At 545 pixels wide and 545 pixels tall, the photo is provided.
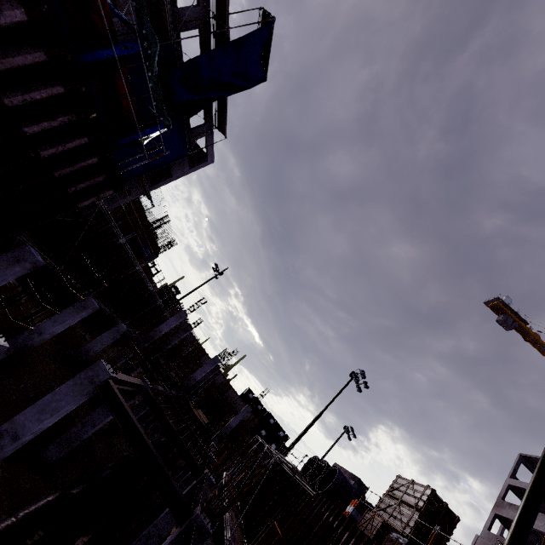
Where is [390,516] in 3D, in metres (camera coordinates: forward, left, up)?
(9.94, -4.30, -8.90)

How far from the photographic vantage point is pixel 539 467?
24.0 feet

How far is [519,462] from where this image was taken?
35.2 meters

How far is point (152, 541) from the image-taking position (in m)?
10.3

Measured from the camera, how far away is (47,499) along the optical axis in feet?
24.0

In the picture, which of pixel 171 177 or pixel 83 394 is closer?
pixel 83 394

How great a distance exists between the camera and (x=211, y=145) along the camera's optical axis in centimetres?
2616

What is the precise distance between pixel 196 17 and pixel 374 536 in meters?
27.8

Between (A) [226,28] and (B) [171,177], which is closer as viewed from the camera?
(A) [226,28]

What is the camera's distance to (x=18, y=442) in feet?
23.6

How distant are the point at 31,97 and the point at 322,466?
2069 cm

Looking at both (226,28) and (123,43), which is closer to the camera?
(123,43)

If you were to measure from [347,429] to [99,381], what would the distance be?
4198cm

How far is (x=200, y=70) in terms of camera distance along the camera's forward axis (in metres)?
17.6

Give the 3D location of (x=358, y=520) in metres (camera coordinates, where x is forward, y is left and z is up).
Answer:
(11.21, -3.56, -10.21)

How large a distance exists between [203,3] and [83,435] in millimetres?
24327

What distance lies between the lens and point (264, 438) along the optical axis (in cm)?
4891

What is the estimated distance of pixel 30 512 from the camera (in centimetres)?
654

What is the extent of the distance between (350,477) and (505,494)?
27820 millimetres

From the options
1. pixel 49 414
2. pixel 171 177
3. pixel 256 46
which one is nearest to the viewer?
pixel 49 414

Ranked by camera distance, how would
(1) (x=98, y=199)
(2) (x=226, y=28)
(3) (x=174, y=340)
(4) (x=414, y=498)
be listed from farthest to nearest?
(3) (x=174, y=340) → (2) (x=226, y=28) → (4) (x=414, y=498) → (1) (x=98, y=199)

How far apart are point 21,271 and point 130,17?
15.2 meters

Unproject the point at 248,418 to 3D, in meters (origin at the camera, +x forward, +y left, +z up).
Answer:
(49.84, 4.44, -26.71)
